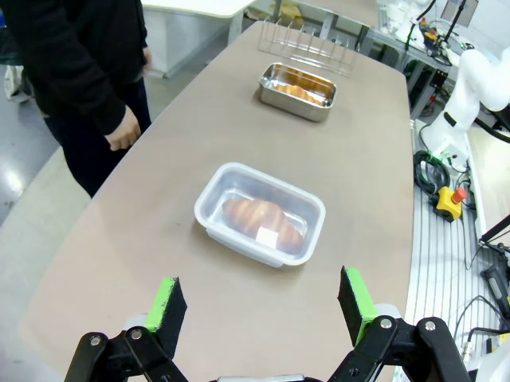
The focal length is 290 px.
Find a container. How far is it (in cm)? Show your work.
Location: (247, 208)
Opposite edges: (203, 191), (316, 241)
Size in the image = √((316 − 203)² + (241 − 191)²) = 124 px
True size ≈ 19.7 cm
Distance from the camera = focal length × true size / size in the image = 290 × 19.7 / 124 = 46.1 cm
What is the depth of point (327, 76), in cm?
80.3
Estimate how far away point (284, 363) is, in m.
0.374
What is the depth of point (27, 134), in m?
1.625
